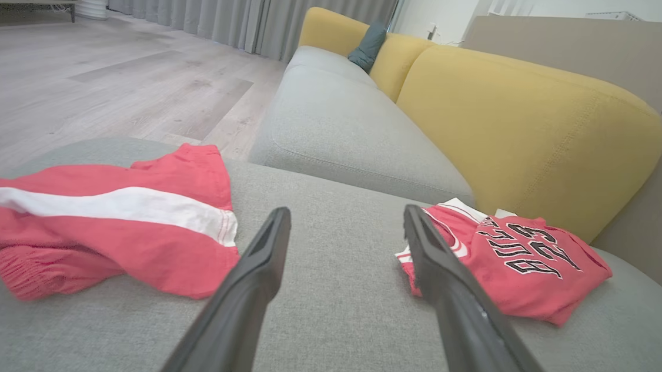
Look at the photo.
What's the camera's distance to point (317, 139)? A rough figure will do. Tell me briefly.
Looks like 640mm.
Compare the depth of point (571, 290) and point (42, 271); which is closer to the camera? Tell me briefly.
Point (42, 271) is closer.
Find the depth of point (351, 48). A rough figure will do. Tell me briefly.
Maybe 2549mm.
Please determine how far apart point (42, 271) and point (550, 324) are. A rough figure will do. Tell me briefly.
They're about 440mm apart.
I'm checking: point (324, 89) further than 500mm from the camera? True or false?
true
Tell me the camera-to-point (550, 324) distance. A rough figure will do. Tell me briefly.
Point (550, 324) sits about 286mm away.
